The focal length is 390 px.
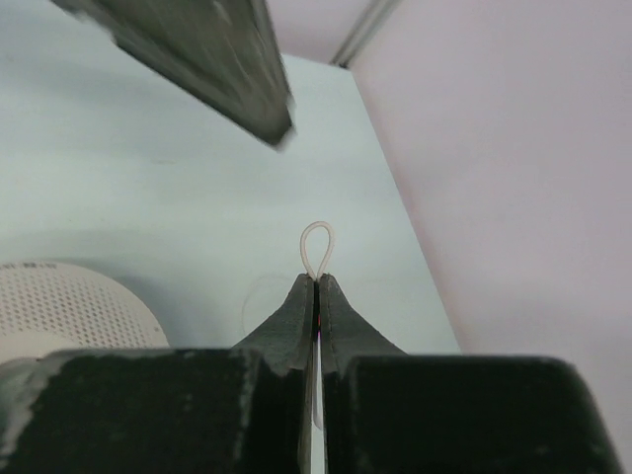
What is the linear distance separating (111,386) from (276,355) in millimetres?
45

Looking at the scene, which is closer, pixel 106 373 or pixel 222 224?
pixel 106 373

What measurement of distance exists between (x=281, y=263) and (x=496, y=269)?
302 millimetres

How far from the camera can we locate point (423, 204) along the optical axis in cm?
64.4

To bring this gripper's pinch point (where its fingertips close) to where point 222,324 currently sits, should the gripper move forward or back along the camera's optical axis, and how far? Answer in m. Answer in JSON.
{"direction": "forward", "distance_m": 0.266}

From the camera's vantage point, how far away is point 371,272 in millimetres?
559

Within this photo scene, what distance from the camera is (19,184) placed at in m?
0.373

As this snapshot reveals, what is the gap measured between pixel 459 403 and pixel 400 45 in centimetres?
73.8

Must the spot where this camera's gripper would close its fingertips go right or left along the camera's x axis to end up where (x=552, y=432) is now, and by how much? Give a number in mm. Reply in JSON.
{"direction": "right", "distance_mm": 20}

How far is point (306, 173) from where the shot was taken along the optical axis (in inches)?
22.80

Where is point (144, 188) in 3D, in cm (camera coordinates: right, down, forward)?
(-20.0, -5.9, 43.8)

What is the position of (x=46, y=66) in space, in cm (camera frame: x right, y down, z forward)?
(-31.6, -20.0, 44.1)

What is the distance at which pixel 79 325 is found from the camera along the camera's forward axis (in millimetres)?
292

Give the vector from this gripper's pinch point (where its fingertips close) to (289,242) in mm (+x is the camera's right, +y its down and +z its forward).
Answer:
(-39, -13, 358)

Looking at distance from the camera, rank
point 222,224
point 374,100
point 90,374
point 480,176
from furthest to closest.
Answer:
point 374,100, point 480,176, point 222,224, point 90,374

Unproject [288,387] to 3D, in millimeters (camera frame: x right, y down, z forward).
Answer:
(-4, 17, 45)

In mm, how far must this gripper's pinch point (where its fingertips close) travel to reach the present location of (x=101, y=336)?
231

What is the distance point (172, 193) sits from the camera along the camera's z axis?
453mm

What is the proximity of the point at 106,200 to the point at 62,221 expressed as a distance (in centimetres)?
4.7

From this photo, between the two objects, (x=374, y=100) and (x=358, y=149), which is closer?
(x=358, y=149)

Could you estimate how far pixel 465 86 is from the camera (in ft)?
1.868

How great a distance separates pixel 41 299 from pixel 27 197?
14.3cm

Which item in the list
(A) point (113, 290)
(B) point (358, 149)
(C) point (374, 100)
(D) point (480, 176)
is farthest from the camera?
(C) point (374, 100)

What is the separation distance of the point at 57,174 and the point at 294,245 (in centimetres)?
27.4

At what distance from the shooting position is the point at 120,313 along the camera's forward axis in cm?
31.0

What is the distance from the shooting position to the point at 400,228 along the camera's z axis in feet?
2.072

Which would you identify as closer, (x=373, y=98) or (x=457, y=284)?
(x=457, y=284)
